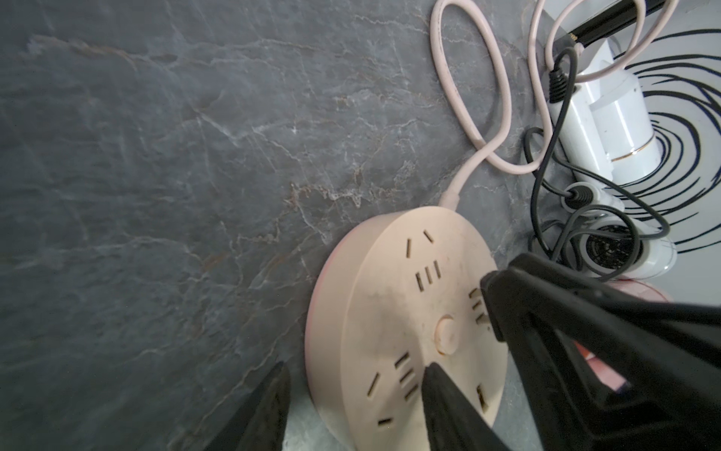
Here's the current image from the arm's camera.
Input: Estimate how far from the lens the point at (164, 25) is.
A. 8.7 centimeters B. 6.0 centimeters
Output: A
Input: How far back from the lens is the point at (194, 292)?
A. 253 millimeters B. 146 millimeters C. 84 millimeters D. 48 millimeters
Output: C
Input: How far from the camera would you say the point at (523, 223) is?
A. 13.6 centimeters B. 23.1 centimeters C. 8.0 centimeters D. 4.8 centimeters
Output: B
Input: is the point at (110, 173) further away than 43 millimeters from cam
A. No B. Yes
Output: B
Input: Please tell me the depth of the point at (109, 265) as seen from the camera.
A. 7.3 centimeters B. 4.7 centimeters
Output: A
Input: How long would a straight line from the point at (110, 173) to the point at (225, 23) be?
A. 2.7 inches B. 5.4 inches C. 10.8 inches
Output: A
